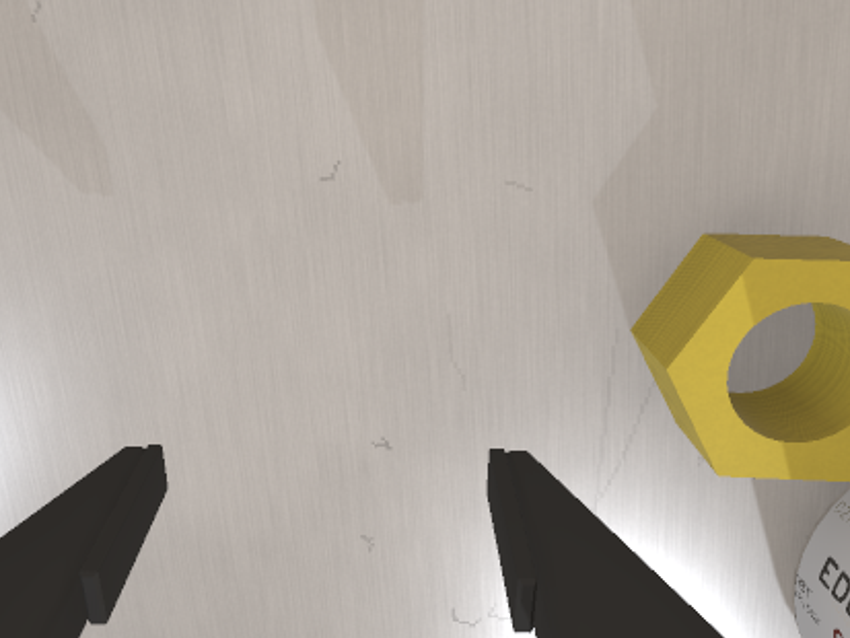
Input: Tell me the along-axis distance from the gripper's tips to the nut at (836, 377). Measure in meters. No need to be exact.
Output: 0.02 meters
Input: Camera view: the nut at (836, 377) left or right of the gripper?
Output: Right
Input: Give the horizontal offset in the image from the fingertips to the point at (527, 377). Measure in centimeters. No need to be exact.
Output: Right by 4 centimeters
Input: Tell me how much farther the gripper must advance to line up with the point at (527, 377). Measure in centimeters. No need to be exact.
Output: 3 centimeters
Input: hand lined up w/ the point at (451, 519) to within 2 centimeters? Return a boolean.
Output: False
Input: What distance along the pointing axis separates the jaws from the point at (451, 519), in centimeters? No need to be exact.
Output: 3 centimeters
